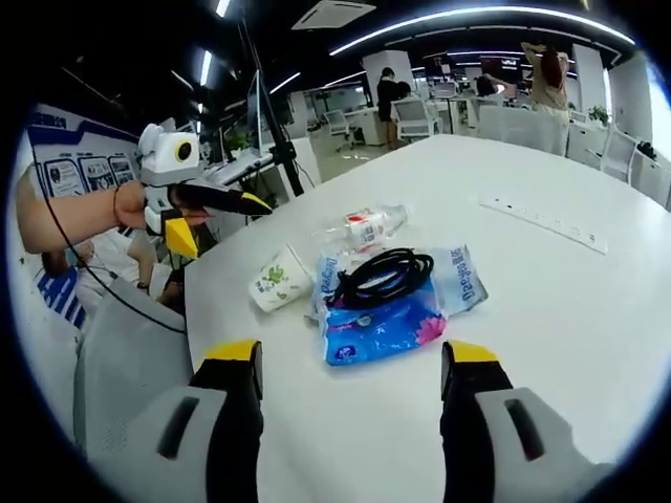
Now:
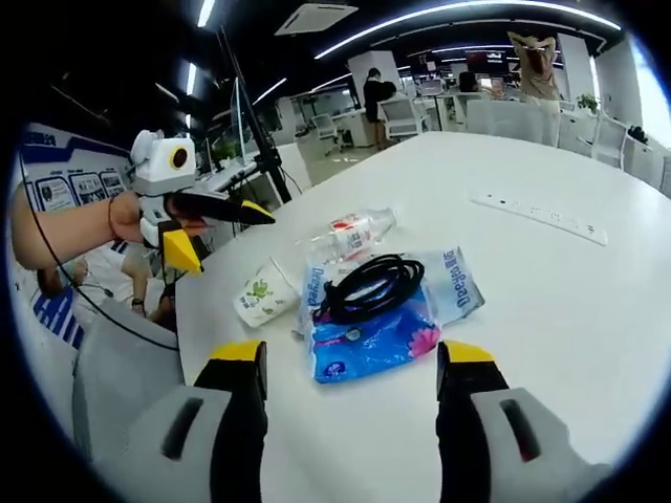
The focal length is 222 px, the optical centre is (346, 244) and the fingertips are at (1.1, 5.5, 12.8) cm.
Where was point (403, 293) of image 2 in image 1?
[412, 284]
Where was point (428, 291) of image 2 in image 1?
[436, 283]
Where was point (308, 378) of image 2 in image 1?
[319, 361]
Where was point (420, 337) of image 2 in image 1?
[428, 325]
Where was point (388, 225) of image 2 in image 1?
[400, 222]
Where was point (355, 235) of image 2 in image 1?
[369, 228]
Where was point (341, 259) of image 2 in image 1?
[353, 251]
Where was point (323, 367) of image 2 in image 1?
[334, 350]
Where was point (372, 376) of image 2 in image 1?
[381, 360]
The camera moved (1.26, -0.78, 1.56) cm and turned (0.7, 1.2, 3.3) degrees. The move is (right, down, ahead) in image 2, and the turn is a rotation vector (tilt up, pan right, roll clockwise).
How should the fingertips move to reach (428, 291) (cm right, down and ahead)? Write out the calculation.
Same point in image 1: (436, 283)
Lens distortion: small
With the camera's turn undone = (436, 283) rotated by (-0.7, -1.2, -3.3) degrees = (433, 280)
Parallax in y = 280 - 291 = -11 px
Pixels from centre = 280 - 244 = 36 px
Depth = (focal length · move down - pixels from centre · move ahead) / parallax = (222 · (-0.78) - 36 · 1.56) / (-11) = (-173.16 - 56.16) / (-11) = -229.32 / (-11) = 20.8 cm
Right of the camera ≈ 8.1 cm
Down from the camera ≈ 4.7 cm
Offset = (right, down, depth) - fingertips = (8.1, 4.7, 20.8) - (1.1, 5.5, 12.8) = (7.0, -0.8, 8.0) cm
Would the fingertips close on that exact spot? no
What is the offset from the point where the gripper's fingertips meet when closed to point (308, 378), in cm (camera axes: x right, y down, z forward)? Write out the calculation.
Same point in image 1: (319, 361)
Lens distortion: too large to triangulate
Depth by eye ≈ 20.1 cm
Right of the camera ≈ -4.1 cm
Down from the camera ≈ 14.2 cm
Offset = (right, down, depth) - fingertips = (-4.1, 14.2, 20.1) - (1.1, 5.5, 12.8) = (-5.2, 8.7, 7.3) cm
Would the fingertips close on that exact spot? no
